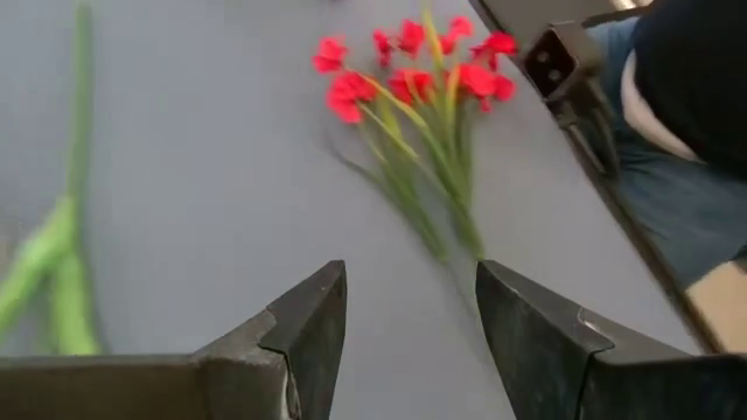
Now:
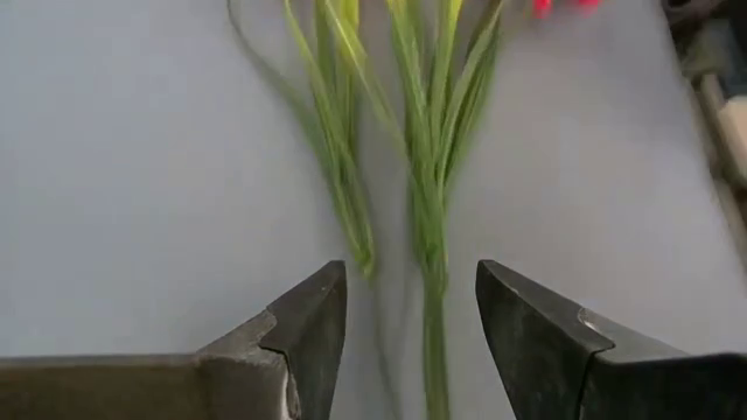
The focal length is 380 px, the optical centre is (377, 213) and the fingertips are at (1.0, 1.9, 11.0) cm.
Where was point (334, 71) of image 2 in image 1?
[397, 162]
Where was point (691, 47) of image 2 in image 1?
[559, 114]
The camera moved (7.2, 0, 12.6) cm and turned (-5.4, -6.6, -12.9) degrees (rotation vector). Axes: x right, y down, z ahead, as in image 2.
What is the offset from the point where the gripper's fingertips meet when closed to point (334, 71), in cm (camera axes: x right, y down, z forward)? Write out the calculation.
Match in image 1: (397, 162)
Lens distortion: small
Without the rotation = (397, 162) rotated by (5.4, 6.6, 12.9) degrees = (457, 135)
Shift in x = 457 - 334 = 123 px
Pixels from centre = 457 - 377 = 80 px
Depth = (focal length * move right - pixels from centre * move ahead) / shift = (380 * 7.2 - 80 * 12.6) / 123 = (2736 - 1008) / 123 = 1728 / 123 = 14.0 cm
Right of the camera = (x - centre x) * depth / focal length = (334 - 377) * 14.0 / 380 = -1.6 cm
Down from the camera = (y - centre y) * depth / focal length = (71 - 213) * 14.0 / 380 = -5.2 cm
Offset = (right, down, depth) - fingertips = (-1.6, -5.2, 14.0) - (1.0, 1.9, 11.0) = (-2.6, -7.1, 3.0) cm
Between the fingers? no
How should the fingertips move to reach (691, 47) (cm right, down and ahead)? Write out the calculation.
Match in image 1: (559, 114)
Lens distortion: small
Without the rotation = (559, 114) rotated by (5.4, 6.6, 12.9) degrees = (646, 120)
Shift in y = 120 - 47 = 73 px
Pixels from centre = 120 - 213 = -93 px
Depth = (focal length * move down - pixels from centre * move ahead) / shift = (380 * 0 - (-93) * 12.6) / 73 = (0 - (-1171.8)) / 73 = 1171.8 / 73 = 16.1 cm
Right of the camera ~ 13.5 cm
Down from the camera ~ -7.1 cm
Offset = (right, down, depth) - fingertips = (13.5, -7.1, 16.1) - (1.0, 1.9, 11.0) = (12.5, -9.0, 5.1) cm
Between the fingers? no
